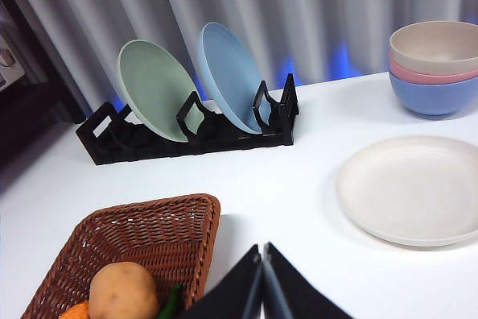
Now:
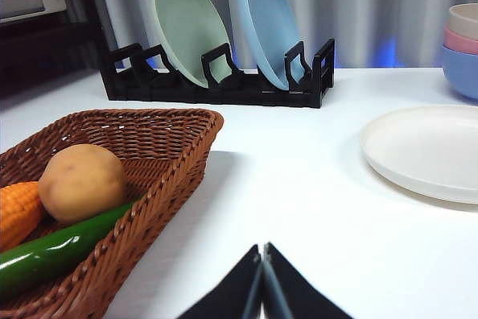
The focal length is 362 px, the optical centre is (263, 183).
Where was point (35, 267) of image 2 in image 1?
out of view
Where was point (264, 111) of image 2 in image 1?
[244, 156]
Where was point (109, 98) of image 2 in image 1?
[96, 163]
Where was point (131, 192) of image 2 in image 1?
[158, 285]
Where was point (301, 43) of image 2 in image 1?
[263, 82]
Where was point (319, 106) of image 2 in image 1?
[291, 143]
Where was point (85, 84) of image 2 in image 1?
[65, 147]
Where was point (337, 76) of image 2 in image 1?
[300, 99]
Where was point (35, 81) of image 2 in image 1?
[13, 150]
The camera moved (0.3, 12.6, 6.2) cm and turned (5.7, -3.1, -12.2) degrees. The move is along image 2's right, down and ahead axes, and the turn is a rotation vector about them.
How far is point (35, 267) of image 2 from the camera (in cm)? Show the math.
Same point in image 1: out of view, so can't triangulate
Depth by eye ≈ 24.2 cm
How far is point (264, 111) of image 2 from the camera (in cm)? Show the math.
Same point in image 1: (244, 156)
Lens distortion: small
Corrected for the turn = (244, 156) rotated by (-5.7, 3.1, 12.2) degrees = (266, 190)
Parallax in y = 190 − 111 = 79 px
Pixels from centre = 190 − 183 = 7 px
Depth = (focal length × move down − pixels from centre × move ahead) / parallax = (362 × 12.6 − 7 × 6.2) / 79 = (4561.2 − 43.4) / 79 = 4517.8 / 79 = 57.2 cm
